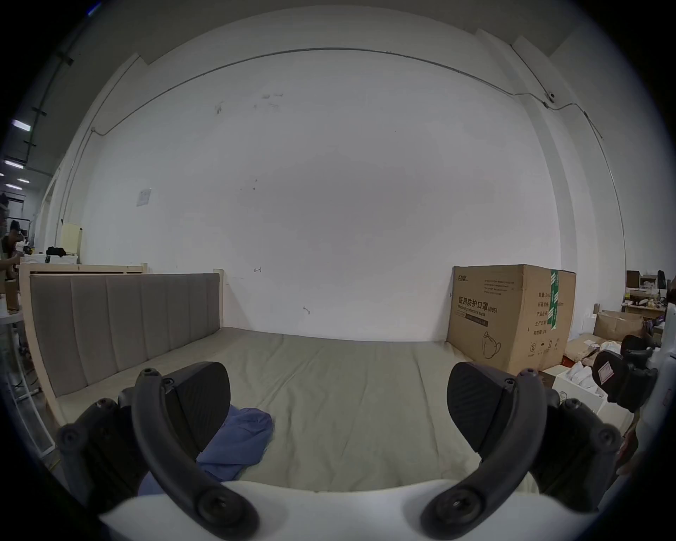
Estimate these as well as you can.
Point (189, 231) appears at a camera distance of 122 centimetres.
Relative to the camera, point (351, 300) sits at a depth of 120 centimetres.
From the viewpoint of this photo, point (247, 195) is 121 centimetres away.
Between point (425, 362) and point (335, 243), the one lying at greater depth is point (335, 243).
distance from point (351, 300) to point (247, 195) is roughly 98 centimetres
